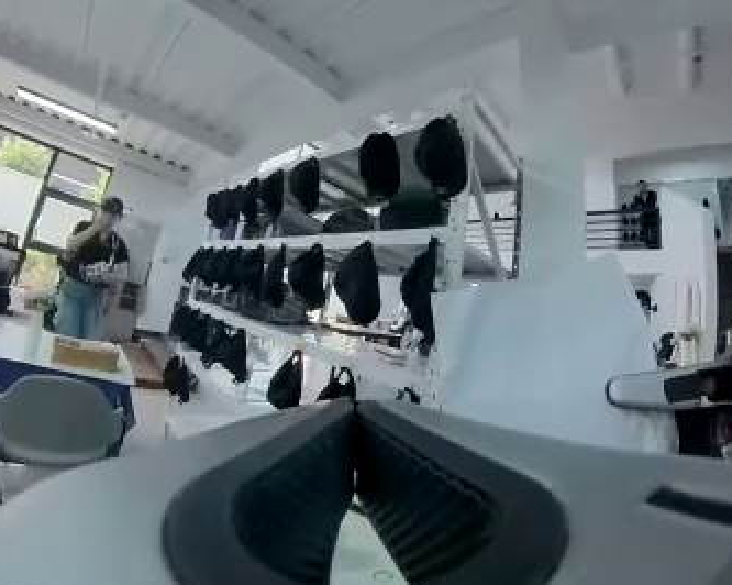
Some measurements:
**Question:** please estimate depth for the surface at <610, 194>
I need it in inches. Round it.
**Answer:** 223 in, roughly.

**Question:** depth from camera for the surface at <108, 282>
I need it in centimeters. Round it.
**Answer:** The camera is 208 cm from the surface at <108, 282>.

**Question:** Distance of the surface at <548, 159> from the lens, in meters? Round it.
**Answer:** 1.17 m, roughly.

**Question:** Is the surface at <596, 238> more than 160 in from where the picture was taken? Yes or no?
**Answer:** yes

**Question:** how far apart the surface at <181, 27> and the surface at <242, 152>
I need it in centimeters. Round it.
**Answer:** 174 cm or so.

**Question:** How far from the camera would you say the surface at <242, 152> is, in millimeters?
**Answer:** It's roughly 3434 mm from the lens.

